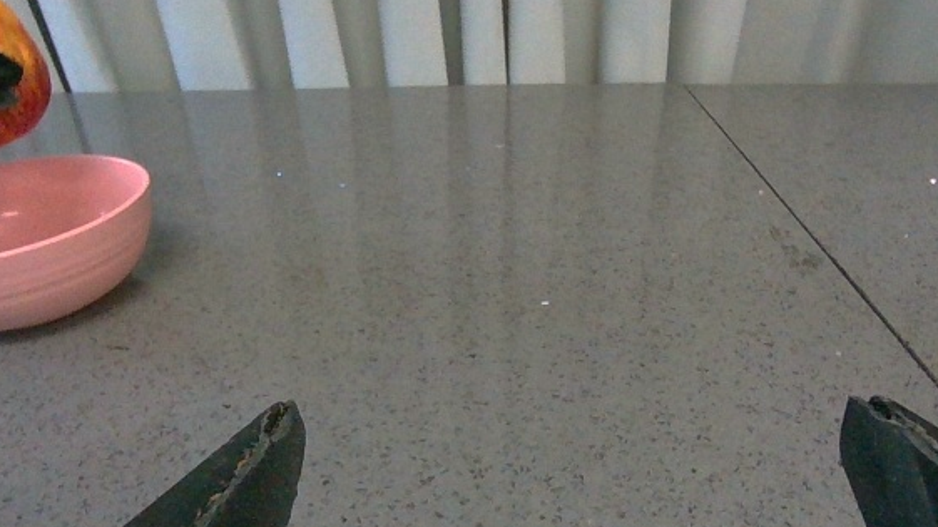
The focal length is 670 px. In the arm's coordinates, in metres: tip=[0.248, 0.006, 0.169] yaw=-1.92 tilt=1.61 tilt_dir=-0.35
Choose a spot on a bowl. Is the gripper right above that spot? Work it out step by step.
Bowl: at (32, 256)
Where the gripper would land: below the image
Gap right in the image ~ -0.216 m
Gap up in the image ~ 0.177 m
Image right, in the arm's axes = (cos(yaw), sin(yaw)) = (cos(-1.92), sin(-1.92)) = (-0.342, -0.940)
Image up, in the arm's axes = (-sin(yaw), cos(yaw)) = (0.940, -0.342)
Move = gap right * image right + gap up * image up = -0.216 * (-0.342, -0.940) + 0.177 * (0.940, -0.342) = (0.240, 0.143) m
Goal = tip + move = (0.248, 0.006) + (0.240, 0.143) = (0.488, 0.149) m
Distance to move = sqrt(0.240**2 + 0.143**2) = 0.279 m
Lined up (within 0.02 m)? 0.279 >= 0.02, so no
